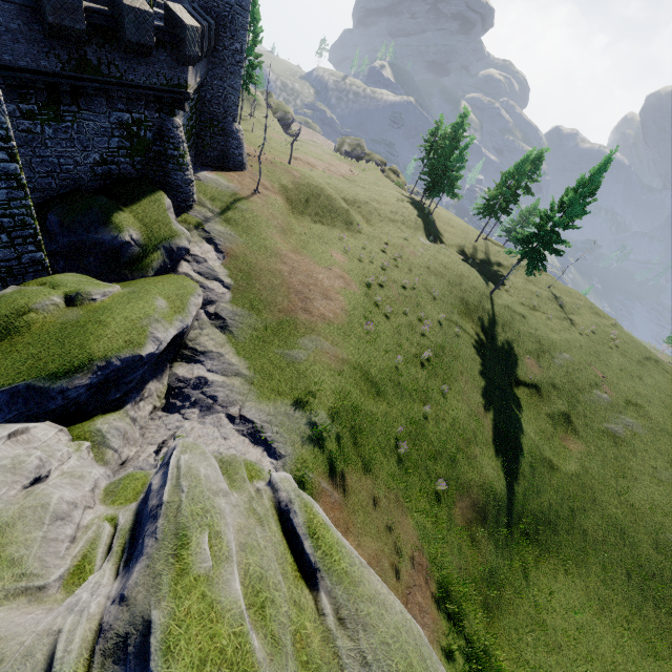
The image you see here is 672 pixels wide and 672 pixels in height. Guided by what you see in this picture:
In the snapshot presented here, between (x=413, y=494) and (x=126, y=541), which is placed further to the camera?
(x=413, y=494)

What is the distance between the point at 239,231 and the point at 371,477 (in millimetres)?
18038

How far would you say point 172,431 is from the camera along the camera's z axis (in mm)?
13297

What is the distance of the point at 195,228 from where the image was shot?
22.1 meters

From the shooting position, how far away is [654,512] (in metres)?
24.1

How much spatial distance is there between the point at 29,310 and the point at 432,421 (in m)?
20.5

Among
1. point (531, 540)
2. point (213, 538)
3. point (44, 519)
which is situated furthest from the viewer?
point (531, 540)

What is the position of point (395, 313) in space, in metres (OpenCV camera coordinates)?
(4.68, -1.78, 26.50)

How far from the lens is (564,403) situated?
97.9ft

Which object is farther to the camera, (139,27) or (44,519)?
(139,27)

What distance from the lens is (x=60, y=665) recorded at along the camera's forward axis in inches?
136

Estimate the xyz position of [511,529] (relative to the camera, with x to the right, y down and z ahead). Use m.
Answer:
(10.58, 11.66, 20.22)

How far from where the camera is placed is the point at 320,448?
1363 centimetres

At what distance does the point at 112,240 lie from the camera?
17594 millimetres

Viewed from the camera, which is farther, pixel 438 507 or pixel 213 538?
pixel 438 507

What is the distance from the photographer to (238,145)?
96.2ft

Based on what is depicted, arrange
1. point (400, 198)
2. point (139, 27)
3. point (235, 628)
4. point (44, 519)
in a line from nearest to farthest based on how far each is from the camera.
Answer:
point (235, 628), point (44, 519), point (139, 27), point (400, 198)

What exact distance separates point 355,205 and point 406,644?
40.3m

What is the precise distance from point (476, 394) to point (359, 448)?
554 inches

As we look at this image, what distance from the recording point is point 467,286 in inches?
1399

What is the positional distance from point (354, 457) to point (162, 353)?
1000 centimetres

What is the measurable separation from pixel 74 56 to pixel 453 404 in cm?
2788

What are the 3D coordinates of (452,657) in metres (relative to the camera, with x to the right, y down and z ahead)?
(4.49, 12.47, 13.02)
